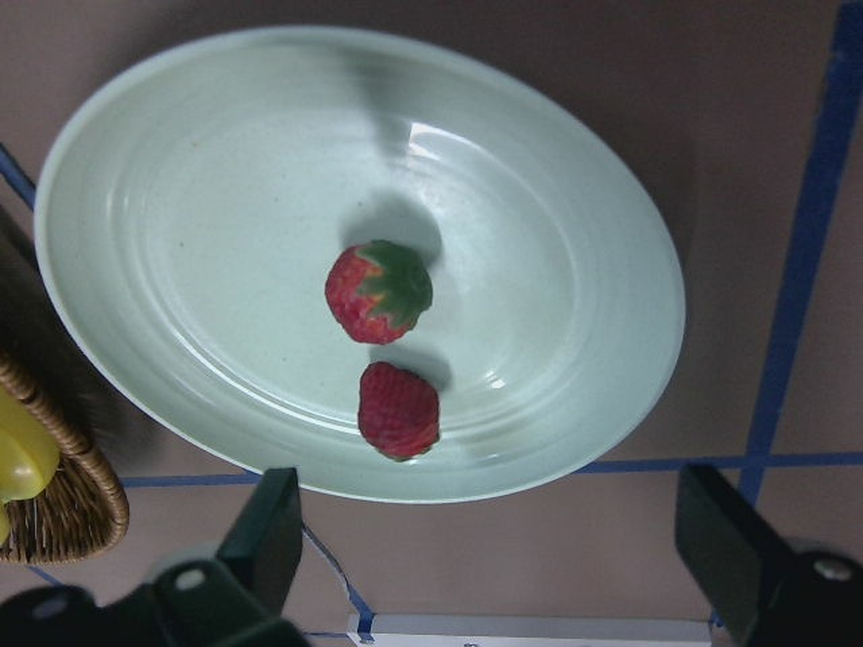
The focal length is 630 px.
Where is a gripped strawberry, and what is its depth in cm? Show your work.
Position in the image: (399, 410)
Edge pixels: (399, 368), (399, 460)
Size in pixels = 460 - 368 = 92 px
Real size ≈ 3.4 cm
Depth = focal length * real size / size in pixels = 630 * 3.4 / 92 = 23.3 cm
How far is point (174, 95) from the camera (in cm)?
15.0
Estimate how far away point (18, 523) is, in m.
0.332
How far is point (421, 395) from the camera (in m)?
0.233
